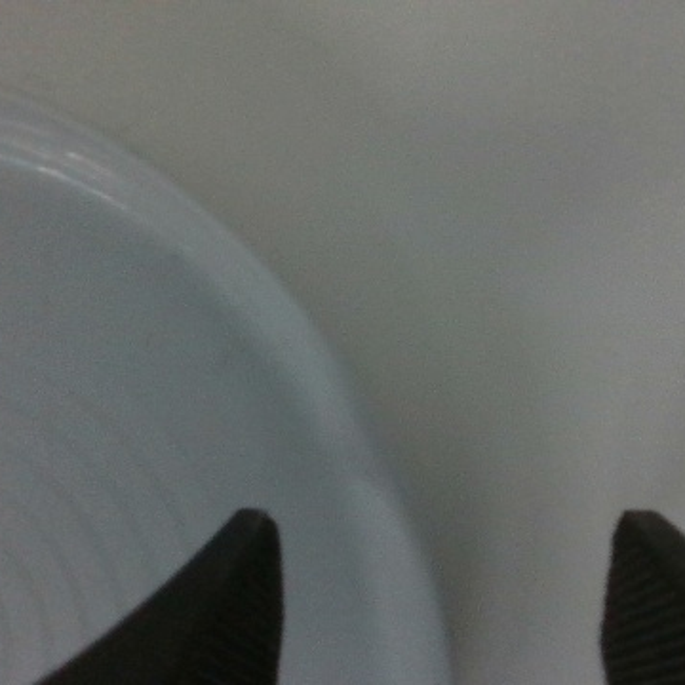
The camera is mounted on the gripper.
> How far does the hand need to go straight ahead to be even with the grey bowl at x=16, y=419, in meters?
About 0.046 m.
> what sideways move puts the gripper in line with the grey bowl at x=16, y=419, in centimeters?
Should be 7.8 cm left.
